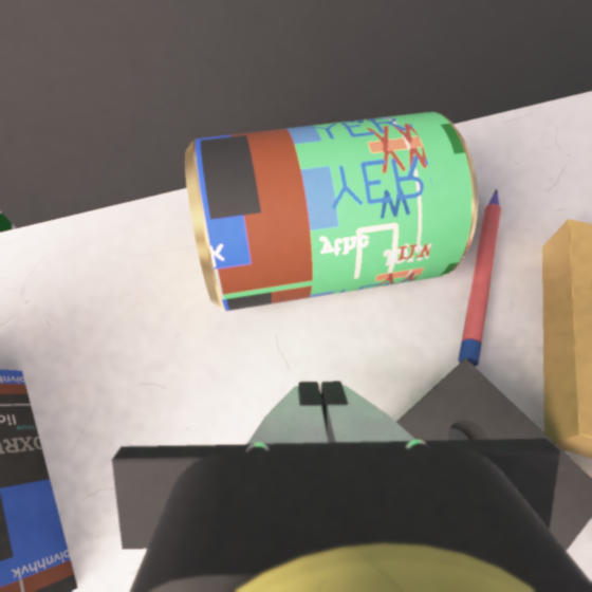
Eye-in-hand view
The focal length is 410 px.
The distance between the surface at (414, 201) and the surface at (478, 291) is 74 mm.
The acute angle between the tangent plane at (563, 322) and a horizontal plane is 90°.
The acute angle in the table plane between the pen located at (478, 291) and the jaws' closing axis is 69°.
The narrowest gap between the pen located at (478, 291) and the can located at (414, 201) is 21 mm.
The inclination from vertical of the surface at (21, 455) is 28°.
